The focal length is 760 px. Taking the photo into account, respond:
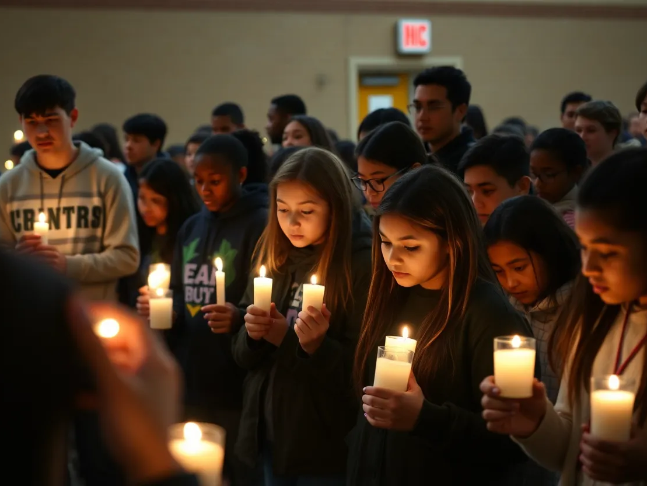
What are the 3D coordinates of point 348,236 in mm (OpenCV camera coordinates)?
(86, -22, 2683)

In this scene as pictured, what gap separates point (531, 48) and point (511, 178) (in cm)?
868

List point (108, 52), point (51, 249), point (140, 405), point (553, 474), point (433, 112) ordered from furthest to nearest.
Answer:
1. point (108, 52)
2. point (433, 112)
3. point (51, 249)
4. point (553, 474)
5. point (140, 405)

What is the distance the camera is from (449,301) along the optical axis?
2.02 metres

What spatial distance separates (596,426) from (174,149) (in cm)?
612

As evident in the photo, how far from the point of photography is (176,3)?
32.7 feet

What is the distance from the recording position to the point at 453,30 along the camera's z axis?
10.9 meters

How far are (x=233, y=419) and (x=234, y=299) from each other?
1.66 ft

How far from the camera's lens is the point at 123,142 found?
423 inches

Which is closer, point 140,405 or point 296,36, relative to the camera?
point 140,405

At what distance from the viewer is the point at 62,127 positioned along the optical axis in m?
3.51

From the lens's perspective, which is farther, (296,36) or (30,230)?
(296,36)

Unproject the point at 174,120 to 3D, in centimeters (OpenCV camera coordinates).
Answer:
(-199, -163, 1010)

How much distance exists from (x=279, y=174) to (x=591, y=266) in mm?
1412

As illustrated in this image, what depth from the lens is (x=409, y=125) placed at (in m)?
3.33

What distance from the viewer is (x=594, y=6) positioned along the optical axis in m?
11.3

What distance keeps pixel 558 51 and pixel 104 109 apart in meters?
6.55

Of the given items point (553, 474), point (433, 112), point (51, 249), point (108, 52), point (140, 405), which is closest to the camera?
point (140, 405)

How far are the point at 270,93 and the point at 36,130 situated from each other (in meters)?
7.13

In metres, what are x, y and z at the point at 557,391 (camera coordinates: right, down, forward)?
(0.71, 0.45, 2.33)

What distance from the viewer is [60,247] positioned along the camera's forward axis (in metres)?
3.46

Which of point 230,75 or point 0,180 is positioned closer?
point 0,180

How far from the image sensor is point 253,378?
275cm
